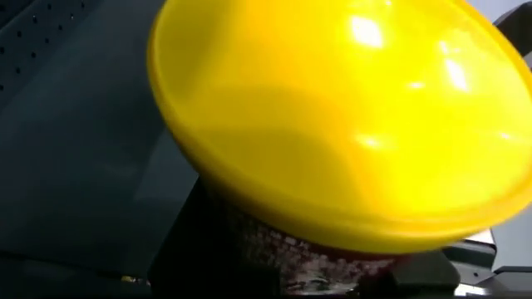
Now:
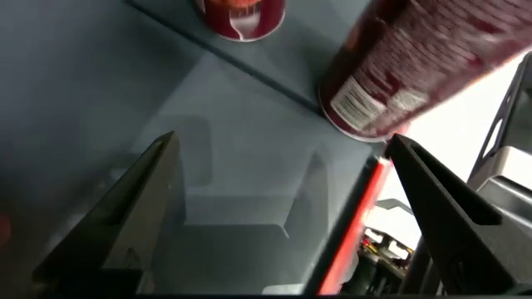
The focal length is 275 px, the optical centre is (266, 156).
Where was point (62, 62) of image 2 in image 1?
out of view
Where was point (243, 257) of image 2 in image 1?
out of view
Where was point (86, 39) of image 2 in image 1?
out of view
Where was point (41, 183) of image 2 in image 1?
out of view
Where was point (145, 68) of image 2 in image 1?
out of view
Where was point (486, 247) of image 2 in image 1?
on the gripper
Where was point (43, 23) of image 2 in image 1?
out of view
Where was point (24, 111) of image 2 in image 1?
out of view
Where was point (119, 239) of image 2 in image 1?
on the gripper
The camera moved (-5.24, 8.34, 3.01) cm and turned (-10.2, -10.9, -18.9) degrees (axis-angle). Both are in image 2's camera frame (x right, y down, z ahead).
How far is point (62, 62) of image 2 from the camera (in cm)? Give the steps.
Same point in image 1: out of view, so can't triangulate
Estimated depth ≈ 18.2 cm
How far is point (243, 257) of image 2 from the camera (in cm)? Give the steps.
Same point in image 1: out of view, so can't triangulate
Estimated depth ≈ 15.8 cm
